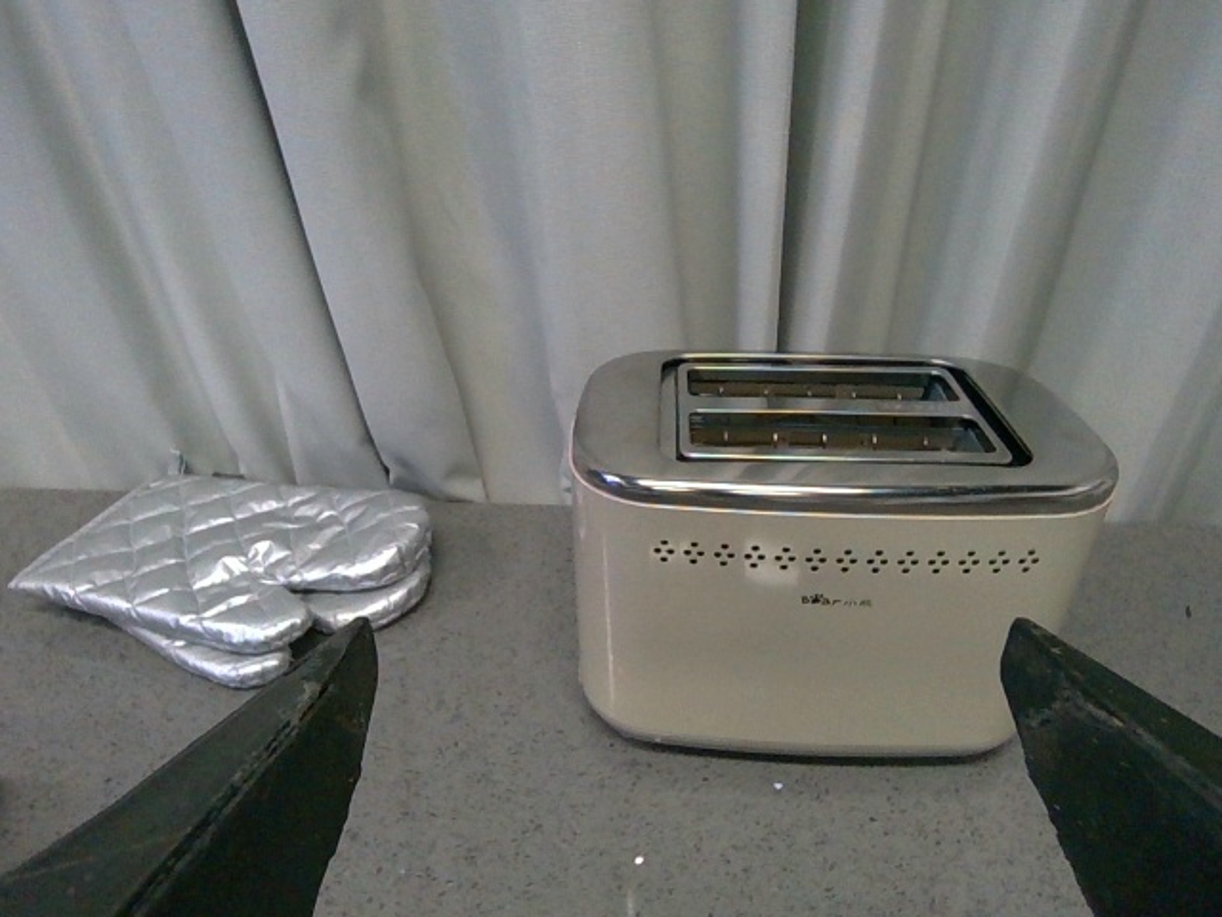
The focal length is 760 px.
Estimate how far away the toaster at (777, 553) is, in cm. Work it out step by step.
Real size: about 22.7 cm
Endpoints: (575, 549), (1084, 561)
Size in pixels = sqrt((1084 - 575)^2 + (561 - 549)^2) = 509 px
Distance from the camera = focal length * real size / size in pixels = 760 * 22.7 / 509 = 33.9 cm
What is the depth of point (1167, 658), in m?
0.465
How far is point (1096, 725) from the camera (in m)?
0.082
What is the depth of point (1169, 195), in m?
0.497
